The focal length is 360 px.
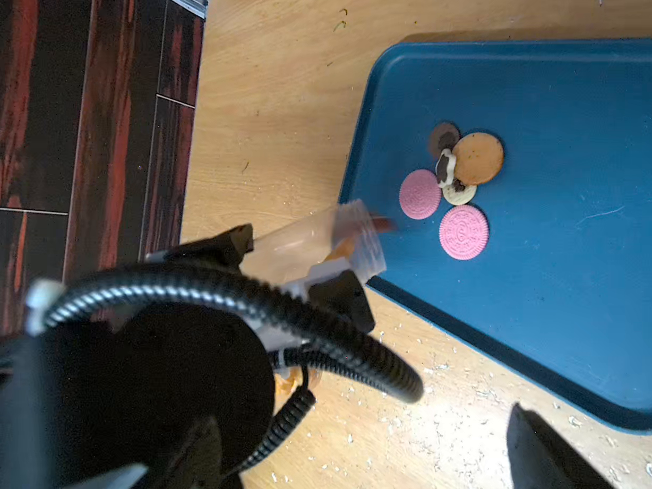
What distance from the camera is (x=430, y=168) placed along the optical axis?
31.5 cm

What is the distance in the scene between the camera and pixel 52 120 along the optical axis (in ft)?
2.025

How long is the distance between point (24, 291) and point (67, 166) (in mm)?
200

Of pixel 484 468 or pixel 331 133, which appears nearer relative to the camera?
pixel 484 468

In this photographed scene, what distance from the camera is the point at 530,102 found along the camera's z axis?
25.5 centimetres

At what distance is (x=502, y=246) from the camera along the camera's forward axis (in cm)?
26.7

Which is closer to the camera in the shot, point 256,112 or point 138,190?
point 256,112

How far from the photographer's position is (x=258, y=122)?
525 millimetres

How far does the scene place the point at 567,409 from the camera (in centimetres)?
23.6

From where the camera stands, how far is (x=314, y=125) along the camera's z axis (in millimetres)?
436

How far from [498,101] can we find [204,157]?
509 mm

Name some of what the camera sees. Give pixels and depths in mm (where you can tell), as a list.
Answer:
- brown cookie [381,224]
- blue tray [643,273]: 205 mm
- clear jar [323,240]

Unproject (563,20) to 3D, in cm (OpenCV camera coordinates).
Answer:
(17.5, -15.4, 24.1)

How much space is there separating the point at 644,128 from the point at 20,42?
0.788 m

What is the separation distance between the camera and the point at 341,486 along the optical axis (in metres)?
0.386

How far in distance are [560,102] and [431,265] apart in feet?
0.503

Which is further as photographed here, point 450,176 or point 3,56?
point 3,56

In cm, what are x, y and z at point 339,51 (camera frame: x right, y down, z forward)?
(1.8, -21.2, 41.0)
